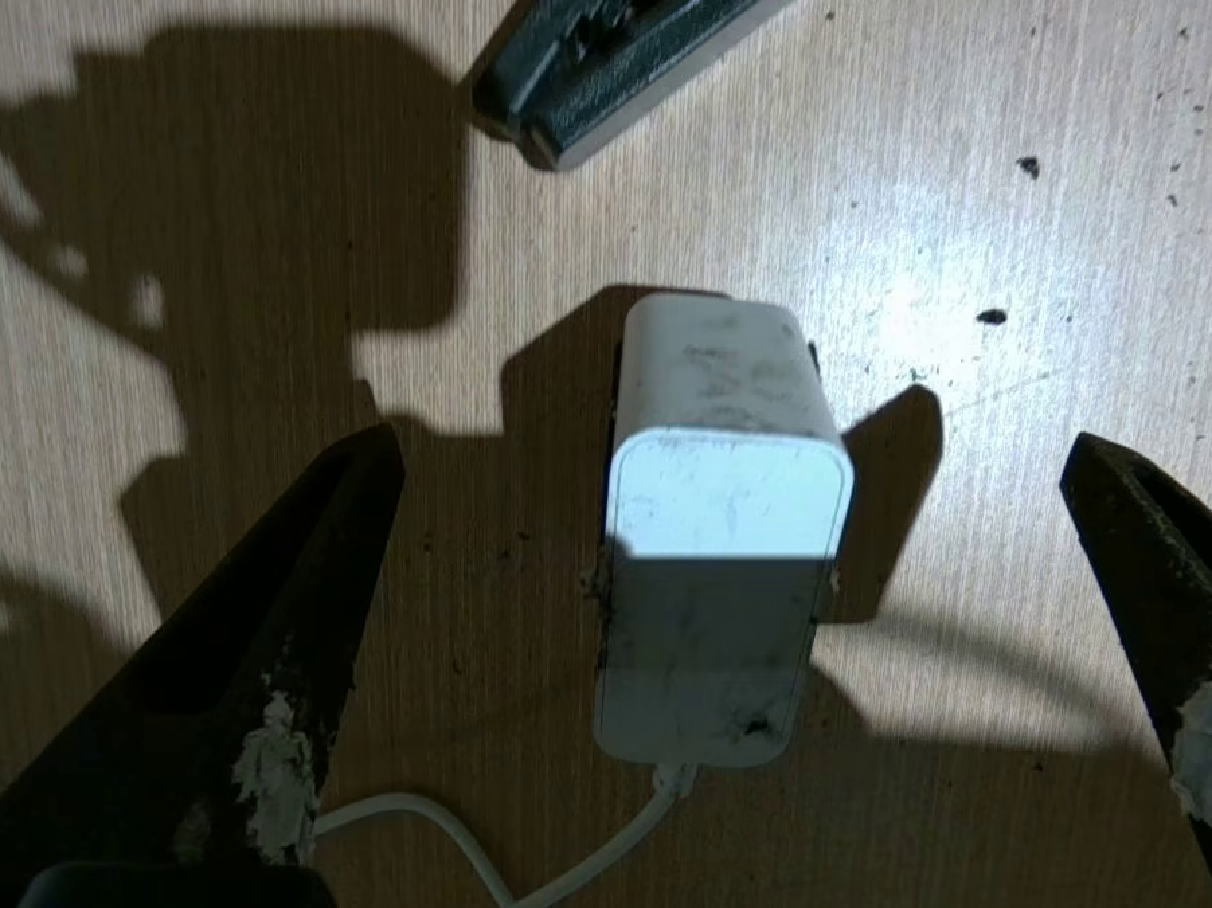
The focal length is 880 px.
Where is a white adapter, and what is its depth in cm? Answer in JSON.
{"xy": [728, 536], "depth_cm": 10.3}
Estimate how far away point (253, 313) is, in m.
0.151
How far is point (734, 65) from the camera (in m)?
0.139
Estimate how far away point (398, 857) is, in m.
0.180
